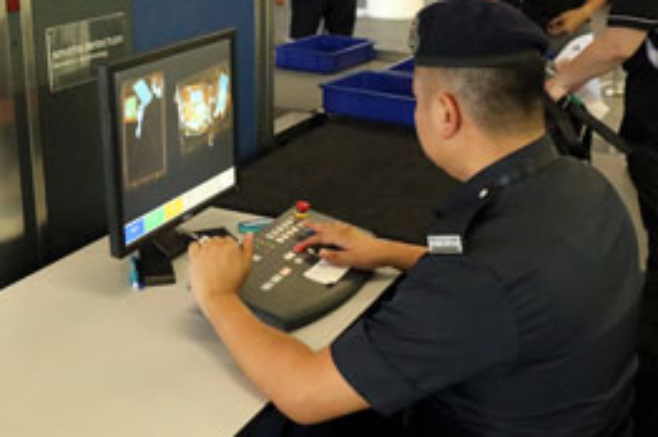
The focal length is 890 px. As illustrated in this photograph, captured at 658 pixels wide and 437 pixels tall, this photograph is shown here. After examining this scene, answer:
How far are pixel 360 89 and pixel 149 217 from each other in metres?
1.19

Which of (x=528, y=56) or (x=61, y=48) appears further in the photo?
(x=61, y=48)

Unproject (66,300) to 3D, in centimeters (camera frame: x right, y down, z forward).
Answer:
(-43, 13, 146)

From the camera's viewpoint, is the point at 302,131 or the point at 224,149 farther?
the point at 302,131

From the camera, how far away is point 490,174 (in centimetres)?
122

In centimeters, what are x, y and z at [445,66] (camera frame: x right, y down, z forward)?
(16, -21, 121)

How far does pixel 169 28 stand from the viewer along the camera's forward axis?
1.85m

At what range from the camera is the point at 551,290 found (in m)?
1.11

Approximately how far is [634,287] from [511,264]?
0.24 metres

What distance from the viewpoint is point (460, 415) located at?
48.2 inches

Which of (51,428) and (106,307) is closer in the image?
(51,428)

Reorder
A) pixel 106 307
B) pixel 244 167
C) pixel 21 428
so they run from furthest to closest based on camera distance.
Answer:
pixel 244 167 > pixel 106 307 > pixel 21 428

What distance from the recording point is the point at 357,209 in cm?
187

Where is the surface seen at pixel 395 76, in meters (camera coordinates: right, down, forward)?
(0.19, -0.42, 2.61)

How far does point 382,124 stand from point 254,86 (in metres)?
0.42

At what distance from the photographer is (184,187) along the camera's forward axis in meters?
1.60

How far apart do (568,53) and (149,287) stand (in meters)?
2.19

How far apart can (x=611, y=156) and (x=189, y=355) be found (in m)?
3.71

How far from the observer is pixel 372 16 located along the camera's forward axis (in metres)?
8.14

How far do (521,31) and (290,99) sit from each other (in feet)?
5.12

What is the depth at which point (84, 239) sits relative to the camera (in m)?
1.74

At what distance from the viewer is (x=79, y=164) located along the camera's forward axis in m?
1.68

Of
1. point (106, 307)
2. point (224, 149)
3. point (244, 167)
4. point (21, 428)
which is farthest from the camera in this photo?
point (244, 167)
